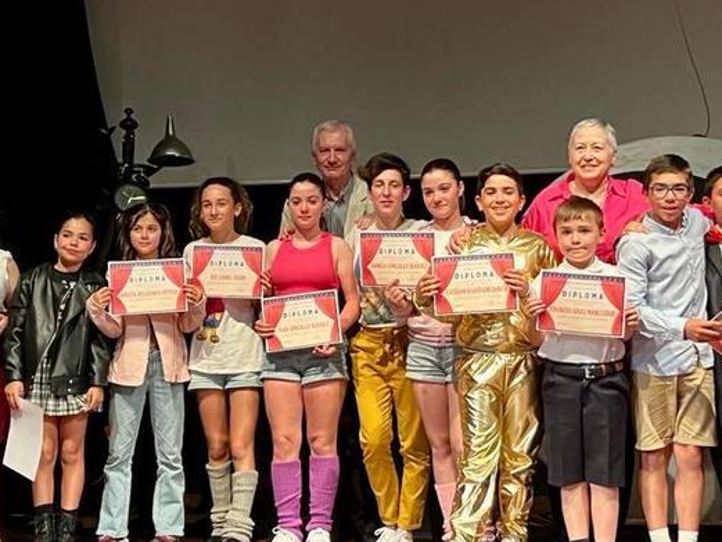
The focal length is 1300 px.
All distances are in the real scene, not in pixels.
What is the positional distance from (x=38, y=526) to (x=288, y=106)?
2.48m

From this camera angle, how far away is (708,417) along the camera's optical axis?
432 centimetres

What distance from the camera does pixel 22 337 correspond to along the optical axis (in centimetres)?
511

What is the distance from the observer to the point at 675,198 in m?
4.27

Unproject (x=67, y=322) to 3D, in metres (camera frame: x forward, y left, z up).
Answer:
(5.07, 1.14, -0.20)

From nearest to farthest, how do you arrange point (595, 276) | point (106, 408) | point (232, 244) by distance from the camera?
point (595, 276) → point (232, 244) → point (106, 408)

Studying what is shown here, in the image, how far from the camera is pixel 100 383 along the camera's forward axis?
16.7ft

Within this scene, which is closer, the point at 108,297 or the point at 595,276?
the point at 595,276

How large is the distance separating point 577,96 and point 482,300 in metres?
2.13

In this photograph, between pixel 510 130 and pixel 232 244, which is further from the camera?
pixel 510 130

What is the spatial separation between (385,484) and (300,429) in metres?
0.39

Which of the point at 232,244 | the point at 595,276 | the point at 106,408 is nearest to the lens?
the point at 595,276

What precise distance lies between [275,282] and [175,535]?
42.3 inches

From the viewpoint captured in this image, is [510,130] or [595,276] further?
[510,130]

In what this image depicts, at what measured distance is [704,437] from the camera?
4303 mm

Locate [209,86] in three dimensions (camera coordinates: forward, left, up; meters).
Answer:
(6.66, 0.77, 0.94)

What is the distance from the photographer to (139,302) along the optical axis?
4.92m

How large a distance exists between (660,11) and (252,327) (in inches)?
98.3

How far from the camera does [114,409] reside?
16.7ft

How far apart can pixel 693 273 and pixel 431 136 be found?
7.31 ft

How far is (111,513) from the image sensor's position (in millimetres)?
5088

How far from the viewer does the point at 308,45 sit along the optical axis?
6.50 m

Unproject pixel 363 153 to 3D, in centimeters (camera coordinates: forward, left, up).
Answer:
(638, -1, 58)
